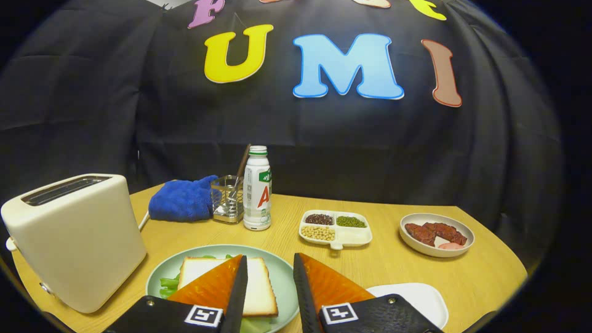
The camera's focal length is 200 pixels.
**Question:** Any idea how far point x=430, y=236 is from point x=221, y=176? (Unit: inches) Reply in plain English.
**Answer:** The straight-line distance between point x=430, y=236 and point x=221, y=176 is 27.3 inches.

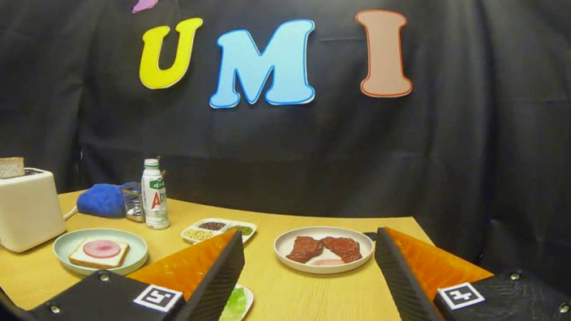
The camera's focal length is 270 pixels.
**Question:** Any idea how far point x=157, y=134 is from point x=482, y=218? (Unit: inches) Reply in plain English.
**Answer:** The straight-line distance between point x=157, y=134 and point x=482, y=218 is 38.8 inches.

